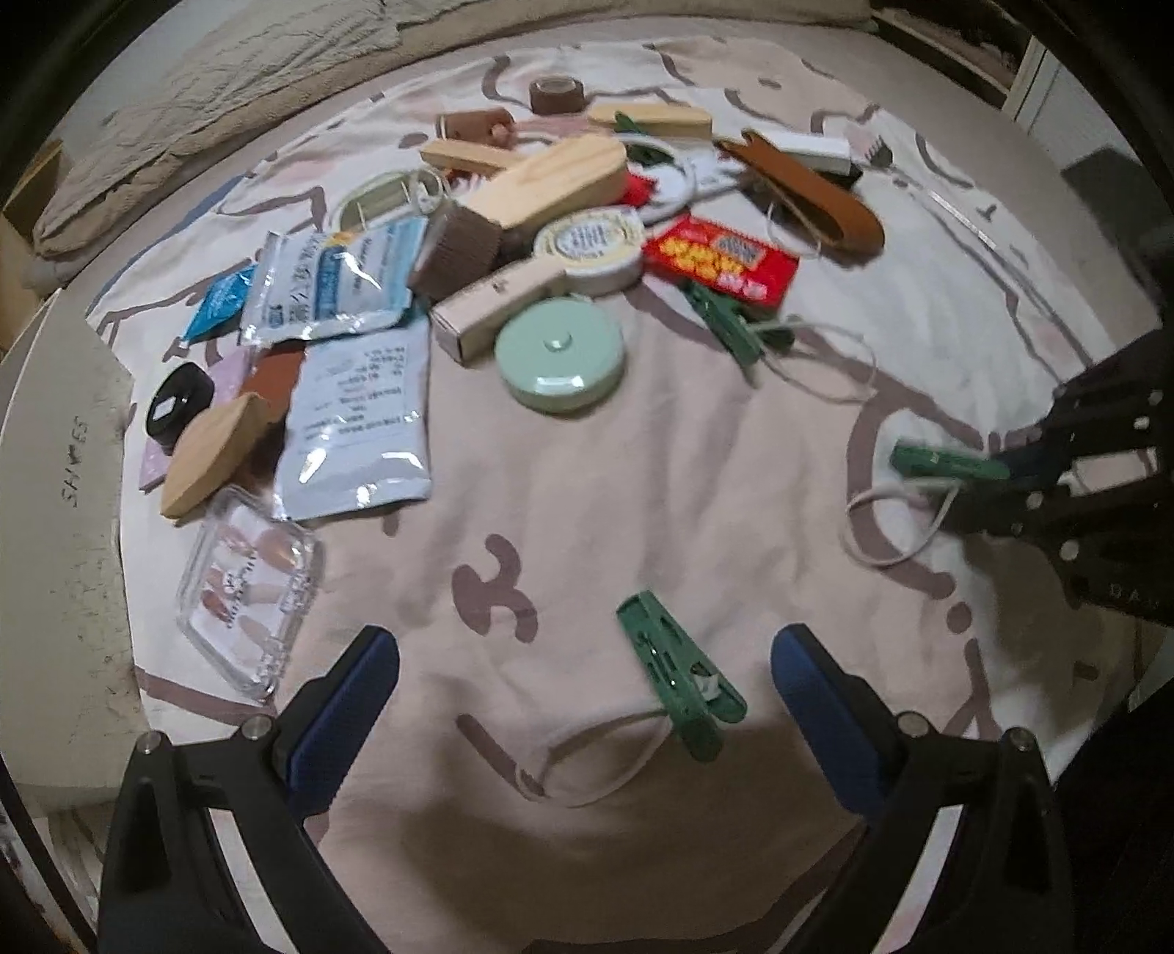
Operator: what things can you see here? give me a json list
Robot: ["clothespins with loops", "round tape measure", "packets", "wooden blocks", "clear plastic case", "small cardboard box", "round tin", "brown strap", "patterned cloth", "robot grippers"]
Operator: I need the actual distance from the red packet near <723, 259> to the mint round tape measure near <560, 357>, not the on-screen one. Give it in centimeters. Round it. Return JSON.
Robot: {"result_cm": 8}
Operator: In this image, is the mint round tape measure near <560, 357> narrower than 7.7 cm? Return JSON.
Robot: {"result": true}
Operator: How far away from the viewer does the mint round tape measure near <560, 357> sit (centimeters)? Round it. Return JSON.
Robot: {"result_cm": 15}
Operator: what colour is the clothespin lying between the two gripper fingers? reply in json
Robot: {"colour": "green"}
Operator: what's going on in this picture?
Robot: a gripper is reaching over a patterned cloth scattered with small items like packets, wooden pieces and clothespins, with another gripper off to the right.
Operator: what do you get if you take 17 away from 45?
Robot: 28
